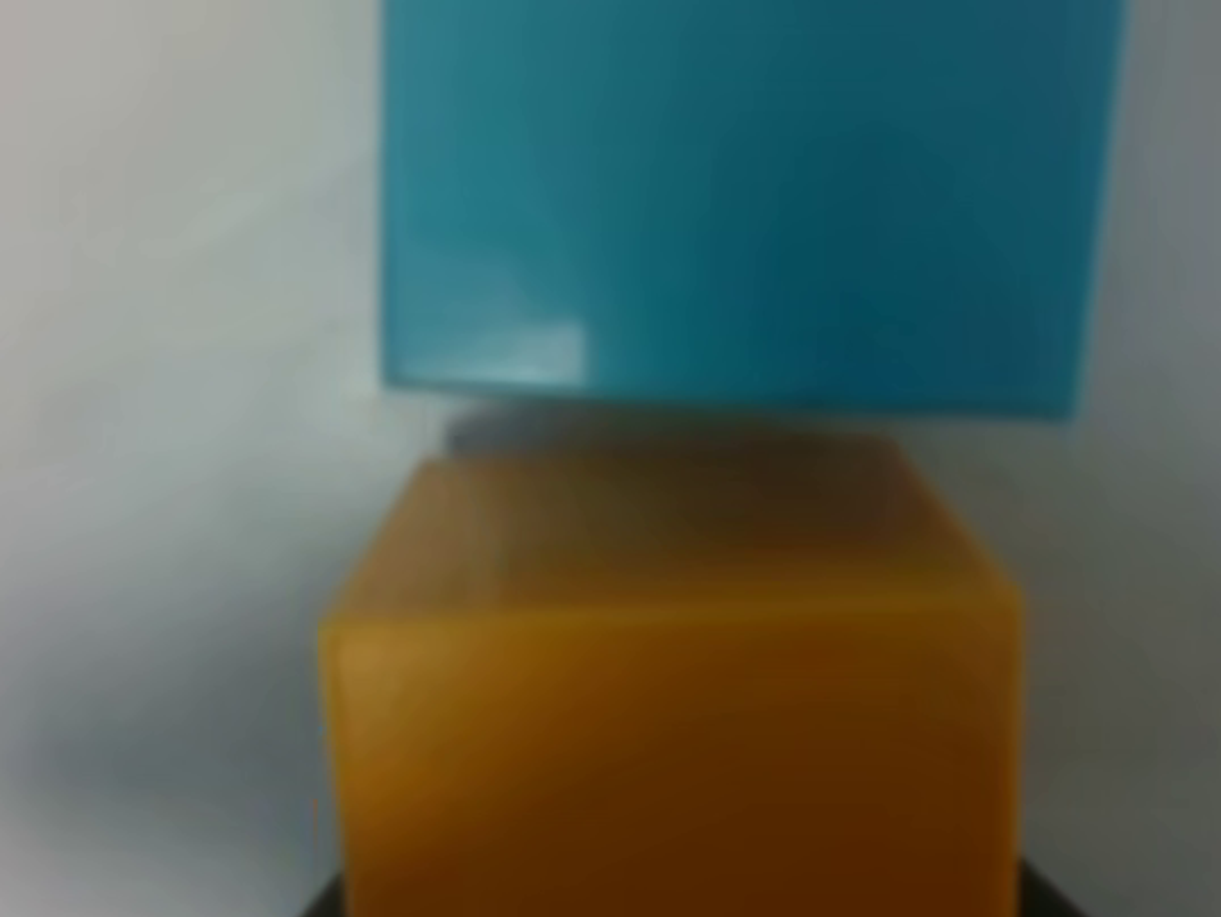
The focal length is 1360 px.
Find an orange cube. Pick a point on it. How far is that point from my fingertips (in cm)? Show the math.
Where the fingertips would meet: pixel (656, 904), depth ≈ 12.0 cm
Orange cube: pixel (677, 713), depth ≈ 8.2 cm
Forward = object depth − fingertip depth = 8.2 − 12.0 = -3.8 cm
Right of the fingertips ≈ 0.0 cm
Down from the fingertips ≈ -2.1 cm
Total distance = √(forward² + right² + down²) = √((-3.8)² + 0.0² + (-2.1)²) = 4.3 cm
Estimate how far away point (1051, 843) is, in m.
0.120
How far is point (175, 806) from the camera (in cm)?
12.5
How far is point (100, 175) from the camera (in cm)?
11.3
